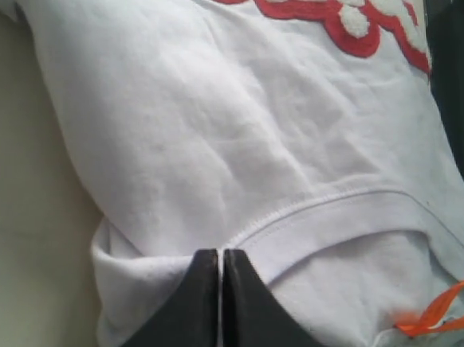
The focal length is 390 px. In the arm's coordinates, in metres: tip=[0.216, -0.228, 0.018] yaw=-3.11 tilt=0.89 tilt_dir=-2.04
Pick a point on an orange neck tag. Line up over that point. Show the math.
Orange neck tag: at (426, 324)
Spot straight below the gripper: (200, 283)
Offset right in the image: about 0.084 m
Offset up in the image: about -0.012 m
Image right, in the arm's axes = (cos(yaw), sin(yaw)) = (cos(-3.11), sin(-3.11)) = (-1.000, -0.032)
Image up, in the arm's axes = (-sin(yaw), cos(yaw)) = (0.032, -1.000)
Move = offset right * image right + offset up * image up = 0.084 * (-1.000, -0.032) + (-0.012) * (0.032, -1.000) = (-0.084, 0.009) m
New position = tip + move = (0.216, -0.228) + (-0.084, 0.009) = (0.132, -0.219) m
Length of the move = sqrt((-0.084)^2 + 0.009^2) = 0.084 m
Lined up to begin with (within 0.02 m)? 0.084 >= 0.02, so no
